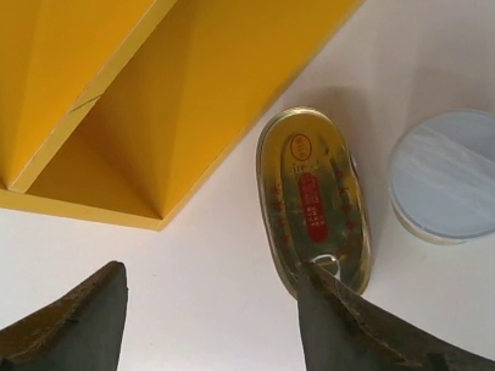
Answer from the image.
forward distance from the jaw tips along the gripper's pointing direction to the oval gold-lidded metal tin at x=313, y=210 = 5.3 in
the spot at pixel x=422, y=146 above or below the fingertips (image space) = above
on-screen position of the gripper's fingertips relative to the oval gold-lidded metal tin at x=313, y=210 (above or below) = below
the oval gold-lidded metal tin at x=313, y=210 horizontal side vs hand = right
